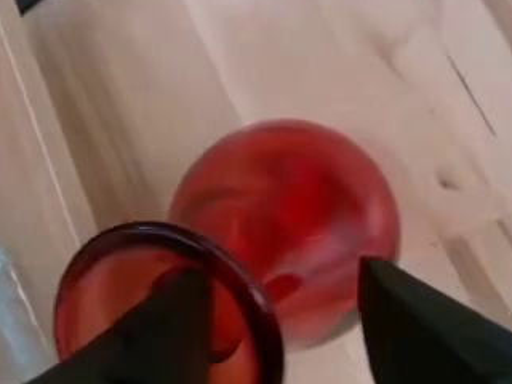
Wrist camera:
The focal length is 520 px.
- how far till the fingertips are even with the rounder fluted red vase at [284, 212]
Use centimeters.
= 1.5
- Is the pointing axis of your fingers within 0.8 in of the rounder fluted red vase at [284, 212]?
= yes
